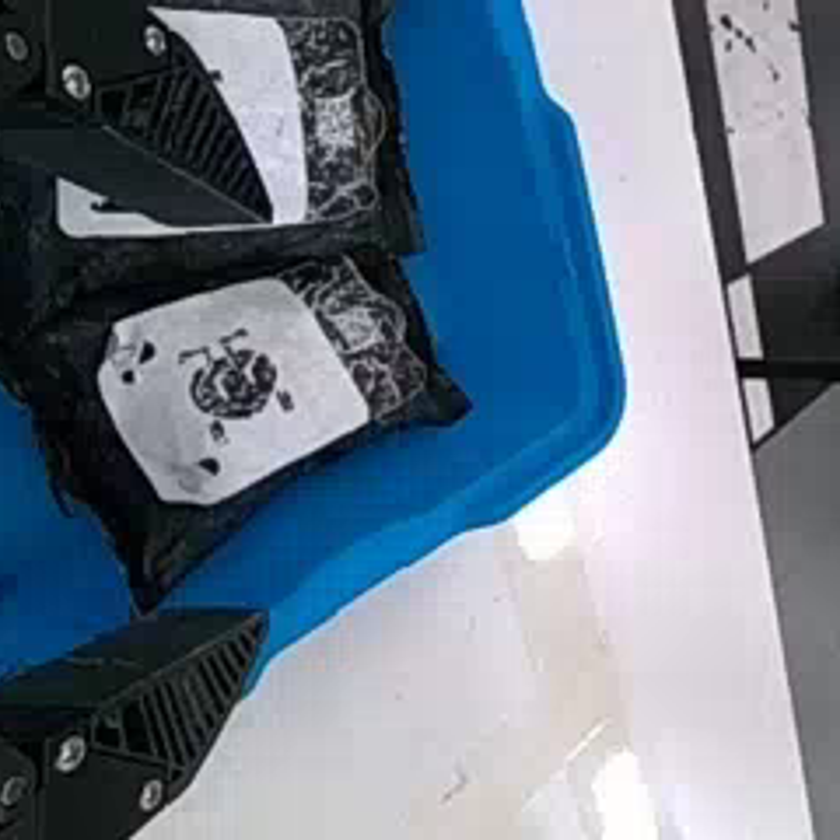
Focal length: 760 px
Question: Which side of the white label at [229, 390] is the midpoint between the white label at [229, 390] and the black packet at [64, 369], right or left? Format: JSON
Answer: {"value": "left"}

Question: Which side of the white label at [229, 390] is the black packet at [64, 369] on, right or left? Format: JSON
Answer: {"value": "left"}

Question: If the camera wanted to lean toward the blue tray at [12, 572], which way would it lean, left or right? Format: JSON
Answer: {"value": "left"}

